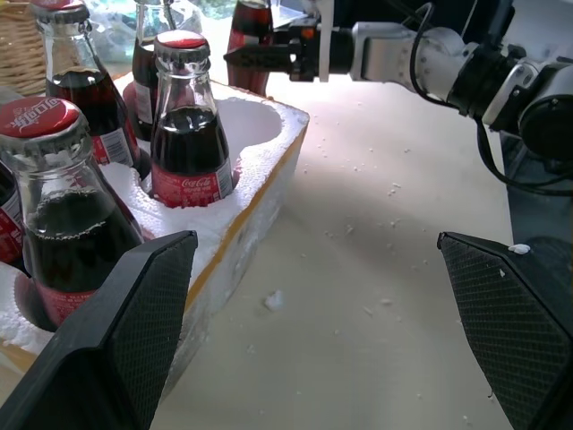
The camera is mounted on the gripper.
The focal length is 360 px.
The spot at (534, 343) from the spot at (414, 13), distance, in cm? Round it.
Roughly 38 cm.
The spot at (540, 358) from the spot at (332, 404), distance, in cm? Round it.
Roughly 19 cm.
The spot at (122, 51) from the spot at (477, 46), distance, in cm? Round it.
Roughly 45 cm.
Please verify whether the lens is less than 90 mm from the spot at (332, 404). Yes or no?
No.
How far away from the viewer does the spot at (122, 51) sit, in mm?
Roughly 489 mm.
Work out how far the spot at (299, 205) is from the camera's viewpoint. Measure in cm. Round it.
Roughly 36 cm.
